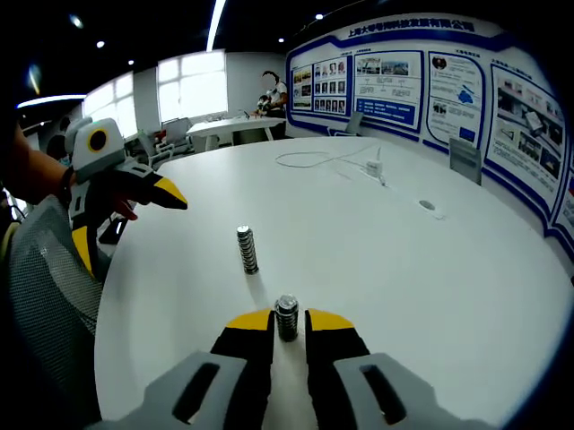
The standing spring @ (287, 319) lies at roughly 0.113 meters from the camera.
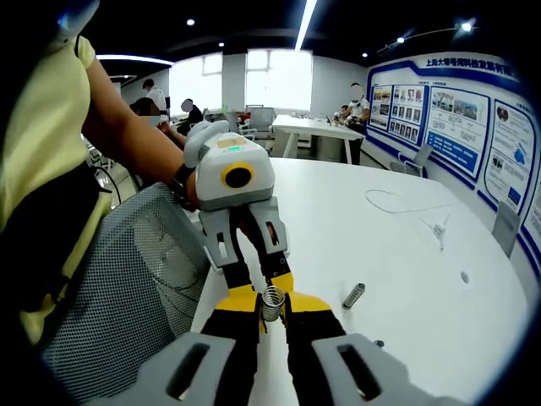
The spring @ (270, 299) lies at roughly 0.115 meters from the camera.
